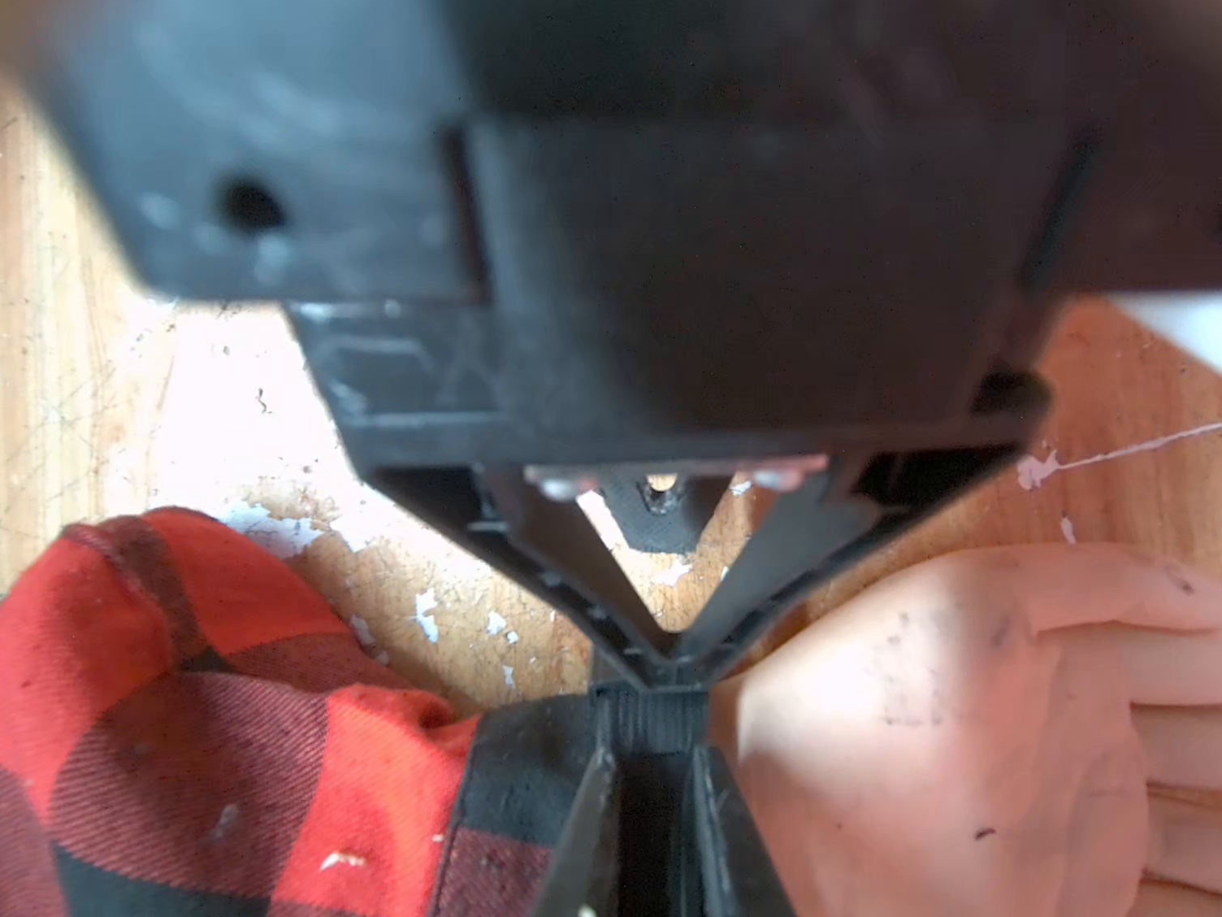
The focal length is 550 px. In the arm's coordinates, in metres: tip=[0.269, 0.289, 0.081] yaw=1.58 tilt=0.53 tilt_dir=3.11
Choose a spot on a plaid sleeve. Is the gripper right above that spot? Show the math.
Plaid sleeve: pixel (179, 784)
Going straight down, the gripper lands at: (655, 671)
Error right in the picture ≈ -0.098 m
Error up in the picture ≈ -0.010 m
Picture right, in the arm's axes = (cos(yaw), sin(yaw)) = (cos(1.58), sin(1.58)) = (-0.009, 1.000)
Picture up, in the arm's axes = (-sin(yaw), cos(yaw)) = (-1.000, -0.009)
Move = error right × picture right + error up × picture up = -0.098 × (-0.009, 1.000) + (-0.010) × (-1.000, -0.009) = (0.011, -0.098) m
Goal = tip + move = (0.269, 0.289) + (0.011, -0.098) = (0.280, 0.191) m
Distance to move = √(0.011² + (-0.098)²) = 0.099 m
Lined up (within 0.02 m)? 0.099 ≥ 0.02, so no
